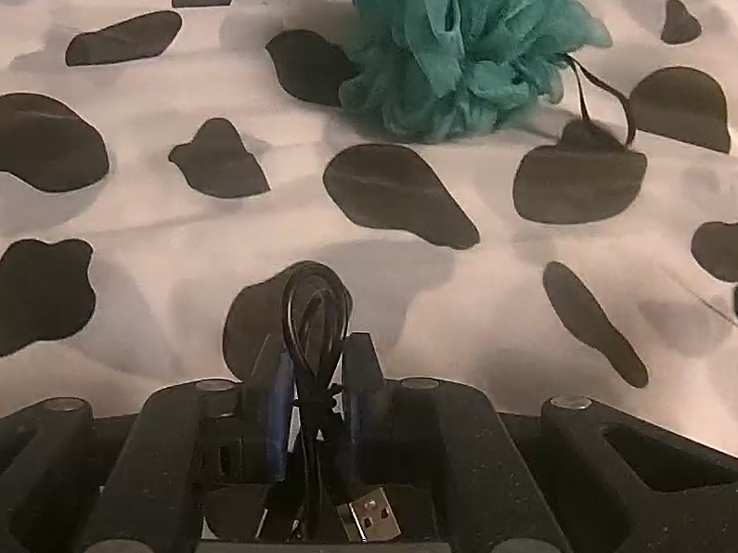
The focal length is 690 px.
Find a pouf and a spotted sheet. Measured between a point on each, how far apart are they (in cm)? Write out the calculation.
Pouf: at (456, 45), depth ≈ 30.2 cm
Spotted sheet: at (104, 225), depth ≈ 28.5 cm
Gap across the image ≈ 17.3 cm
Depth gap = 30.2 - 28.5 = 1.7 cm
Distance = √(gap across the image² + depth gap²) = √(17.3² + 1.7²) = 17.4 cm
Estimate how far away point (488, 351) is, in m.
0.27
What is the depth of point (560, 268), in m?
0.30
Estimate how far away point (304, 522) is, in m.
0.12
